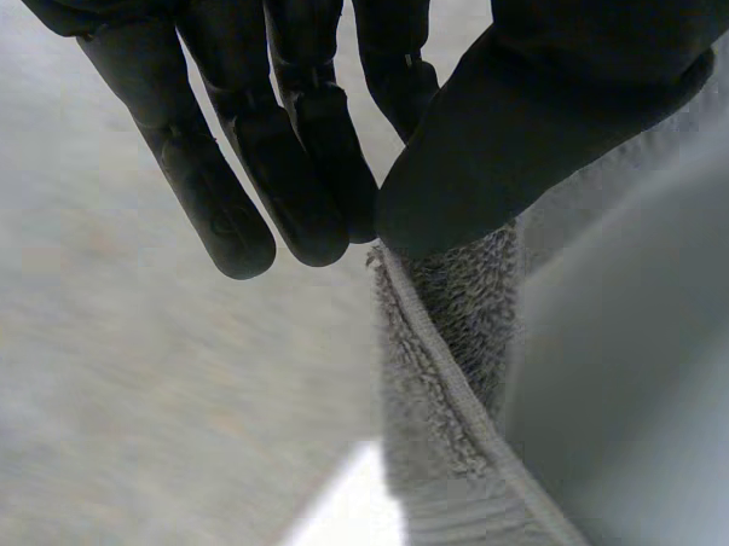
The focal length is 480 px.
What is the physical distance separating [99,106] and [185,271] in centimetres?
22.1

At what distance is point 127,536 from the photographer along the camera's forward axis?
52.7cm

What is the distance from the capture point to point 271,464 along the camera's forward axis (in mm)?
567

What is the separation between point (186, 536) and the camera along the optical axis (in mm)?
540

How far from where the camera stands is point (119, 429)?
53.6cm

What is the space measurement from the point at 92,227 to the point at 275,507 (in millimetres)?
392

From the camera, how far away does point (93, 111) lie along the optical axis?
56.1cm

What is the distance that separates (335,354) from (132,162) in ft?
1.101

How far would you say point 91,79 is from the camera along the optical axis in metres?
0.559

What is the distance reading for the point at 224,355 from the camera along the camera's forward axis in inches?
22.07

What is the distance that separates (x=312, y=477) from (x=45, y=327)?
35.0 centimetres

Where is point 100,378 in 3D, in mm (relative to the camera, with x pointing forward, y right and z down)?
(536, -297, 120)

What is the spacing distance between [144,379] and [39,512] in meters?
0.170

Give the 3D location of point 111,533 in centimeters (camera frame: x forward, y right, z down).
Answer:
(52.4, -27.9, 28.8)

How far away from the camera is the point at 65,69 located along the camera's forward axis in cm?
55.7

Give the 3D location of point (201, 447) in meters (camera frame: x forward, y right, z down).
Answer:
(0.553, -0.190, 0.203)

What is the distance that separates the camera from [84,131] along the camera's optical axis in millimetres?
556

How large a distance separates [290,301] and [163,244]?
164 millimetres
